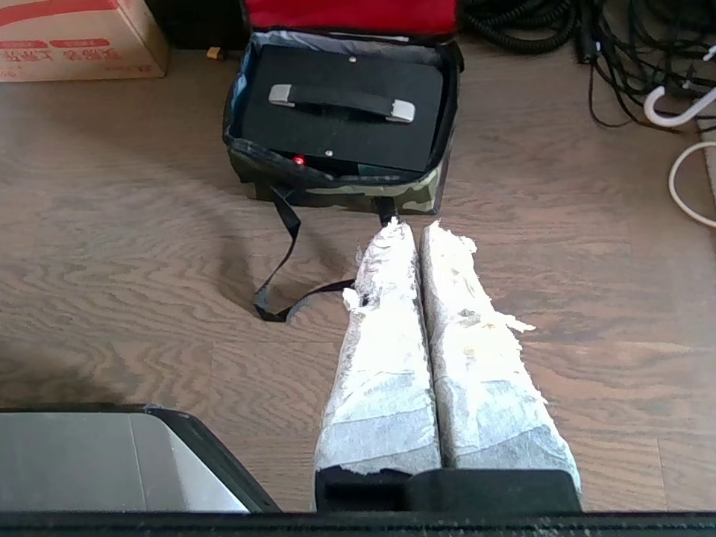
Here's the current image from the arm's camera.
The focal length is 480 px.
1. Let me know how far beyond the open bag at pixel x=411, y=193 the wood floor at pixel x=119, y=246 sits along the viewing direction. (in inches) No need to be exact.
5 inches
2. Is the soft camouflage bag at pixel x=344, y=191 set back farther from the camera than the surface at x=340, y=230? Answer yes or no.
no
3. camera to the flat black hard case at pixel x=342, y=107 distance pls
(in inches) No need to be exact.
25 inches
